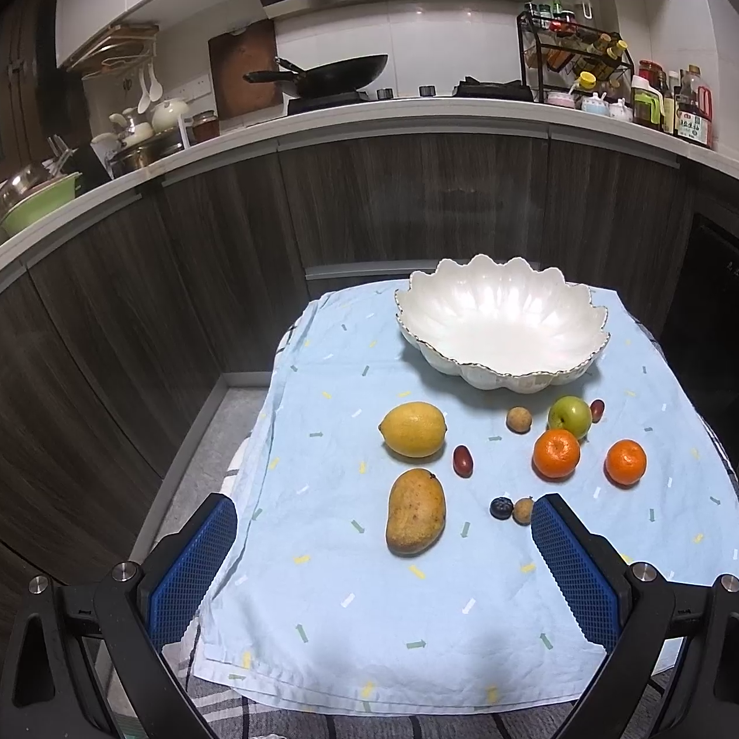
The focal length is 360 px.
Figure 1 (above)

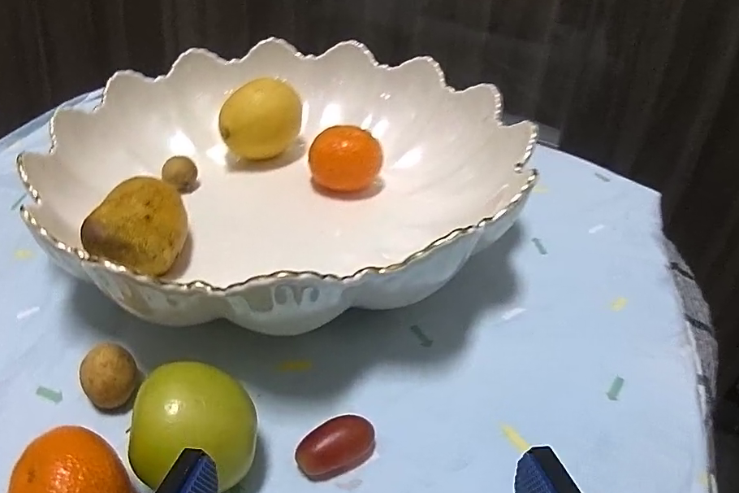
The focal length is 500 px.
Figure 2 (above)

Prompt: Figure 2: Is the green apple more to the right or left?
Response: Left.

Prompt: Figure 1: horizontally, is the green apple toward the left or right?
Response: Right.

